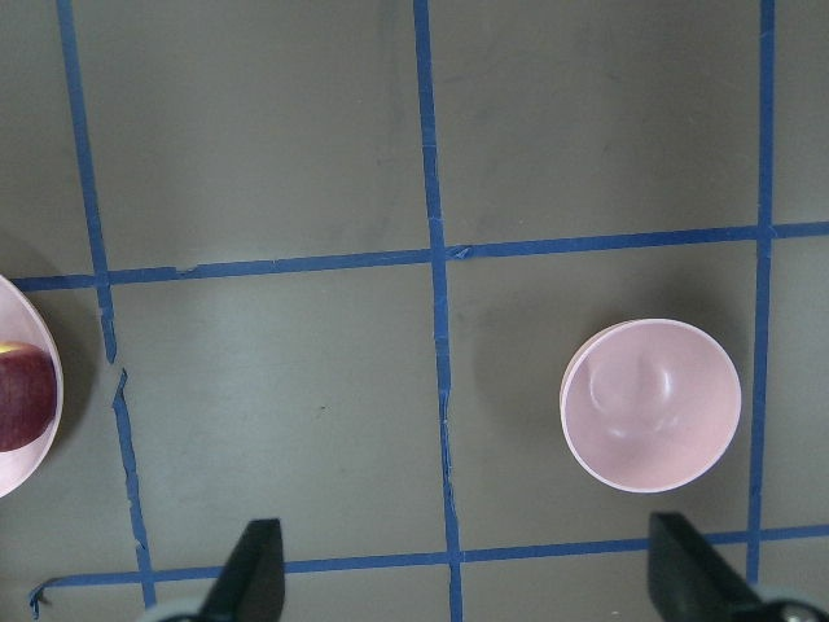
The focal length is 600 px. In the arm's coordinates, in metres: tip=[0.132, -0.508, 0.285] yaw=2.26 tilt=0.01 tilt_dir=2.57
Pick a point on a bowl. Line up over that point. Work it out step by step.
Bowl: pixel (652, 395)
Spot straight below the gripper: (432, 354)
Gap right in the image ≈ 0.160 m
Gap up in the image ≈ -0.035 m
Image right, in the arm's axes = (cos(yaw), sin(yaw)) = (cos(2.26), sin(2.26)) = (-0.636, 0.772)
Image up, in the arm's axes = (-sin(yaw), cos(yaw)) = (-0.772, -0.636)
Move = gap right · image right + gap up · image up = 0.160 · (-0.636, 0.772) + (-0.035) · (-0.772, -0.636) = (-0.075, 0.146) m
Goal = tip + move = (0.132, -0.508) + (-0.075, 0.146) = (0.057, -0.362) m
Distance to move = √((-0.075)² + 0.146²) = 0.164 m
Lined up to begin with (within 0.02 m)? 0.164 ≥ 0.02, so no
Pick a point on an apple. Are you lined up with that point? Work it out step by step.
Apple: pixel (27, 369)
Spot straight below the gripper: (432, 354)
Gap right in the image ≈ -0.266 m
Gap up in the image ≈ 0.003 m
Image right, in the arm's axes = (cos(yaw), sin(yaw)) = (cos(2.26), sin(2.26)) = (-0.636, 0.772)
Image up, in the arm's axes = (-sin(yaw), cos(yaw)) = (-0.772, -0.636)
Move = gap right · image right + gap up · image up = -0.266 · (-0.636, 0.772) + 0.003 · (-0.772, -0.636) = (0.167, -0.207) m
Goal = tip + move = (0.132, -0.508) + (0.167, -0.207) = (0.299, -0.715) m
Distance to move = √(0.167² + (-0.207)²) = 0.266 m
Lined up (within 0.02 m)? 0.266 ≥ 0.02, so no
